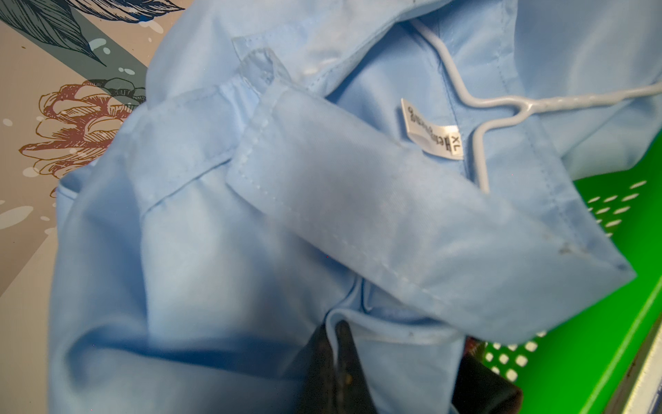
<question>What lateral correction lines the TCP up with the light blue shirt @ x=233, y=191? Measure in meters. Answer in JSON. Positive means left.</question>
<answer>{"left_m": 0.04}</answer>
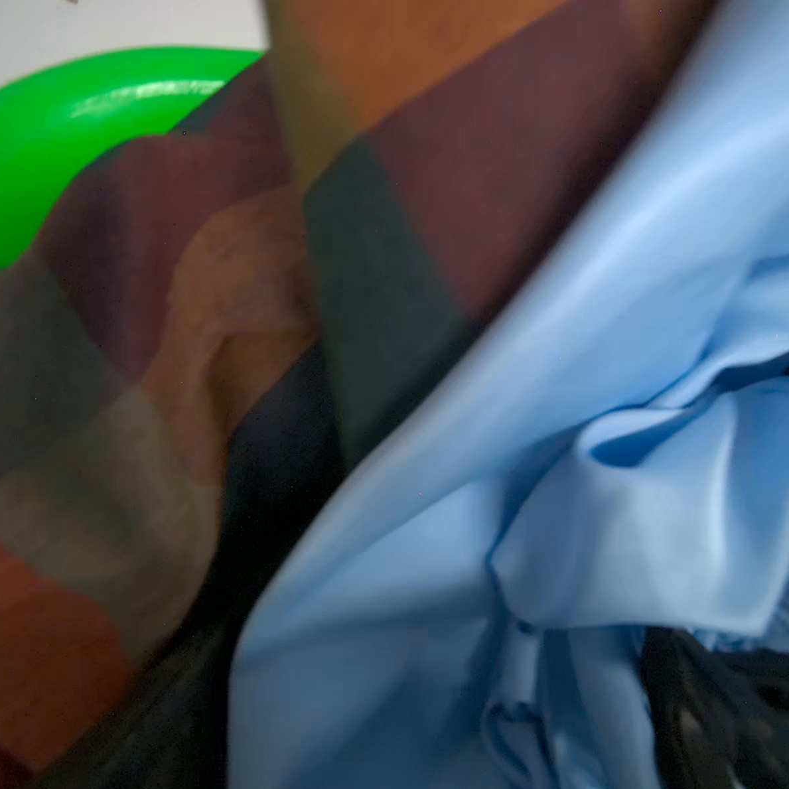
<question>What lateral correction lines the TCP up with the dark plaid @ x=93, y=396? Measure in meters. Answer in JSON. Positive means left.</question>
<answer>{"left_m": 0.07}</answer>
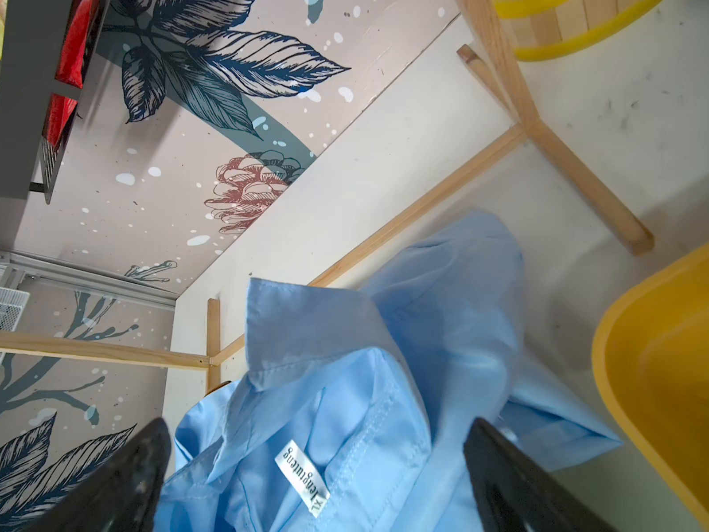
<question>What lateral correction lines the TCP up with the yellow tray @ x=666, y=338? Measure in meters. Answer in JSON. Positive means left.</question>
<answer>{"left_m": -0.22}</answer>
